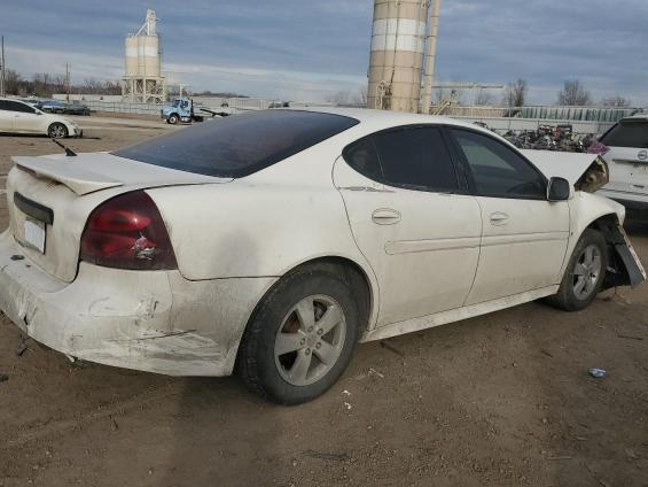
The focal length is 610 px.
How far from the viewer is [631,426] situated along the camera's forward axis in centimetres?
327

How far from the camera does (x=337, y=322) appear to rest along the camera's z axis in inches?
128

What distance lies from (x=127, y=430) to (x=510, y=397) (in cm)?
211

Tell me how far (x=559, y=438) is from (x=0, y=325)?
3.46 metres

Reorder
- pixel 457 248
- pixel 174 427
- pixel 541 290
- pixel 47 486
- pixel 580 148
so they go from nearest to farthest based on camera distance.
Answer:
1. pixel 47 486
2. pixel 174 427
3. pixel 457 248
4. pixel 541 290
5. pixel 580 148

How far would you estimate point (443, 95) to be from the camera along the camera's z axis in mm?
54144

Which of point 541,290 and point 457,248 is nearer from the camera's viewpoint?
point 457,248

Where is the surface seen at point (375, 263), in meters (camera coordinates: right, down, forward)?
(0.28, 0.11, 3.31)

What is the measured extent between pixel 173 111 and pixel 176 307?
4923 cm

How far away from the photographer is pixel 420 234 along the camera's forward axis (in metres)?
3.49

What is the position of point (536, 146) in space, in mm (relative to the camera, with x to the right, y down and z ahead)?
(6858, -3130, 19852)

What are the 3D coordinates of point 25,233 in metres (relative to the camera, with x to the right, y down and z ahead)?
(-1.54, -0.05, 3.14)

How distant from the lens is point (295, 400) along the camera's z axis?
317 centimetres

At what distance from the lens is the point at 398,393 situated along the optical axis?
11.4 ft

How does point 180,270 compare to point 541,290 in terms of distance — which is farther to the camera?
point 541,290

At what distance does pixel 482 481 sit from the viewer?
2.69m

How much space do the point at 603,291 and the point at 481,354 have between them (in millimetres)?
2462

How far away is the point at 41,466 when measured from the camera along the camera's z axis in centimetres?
258

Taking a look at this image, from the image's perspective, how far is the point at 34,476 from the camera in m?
2.52

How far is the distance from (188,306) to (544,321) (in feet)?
10.7

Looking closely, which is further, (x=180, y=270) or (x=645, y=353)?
(x=645, y=353)

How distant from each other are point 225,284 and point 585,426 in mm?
2050

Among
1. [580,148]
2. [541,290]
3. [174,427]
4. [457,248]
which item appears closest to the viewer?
[174,427]
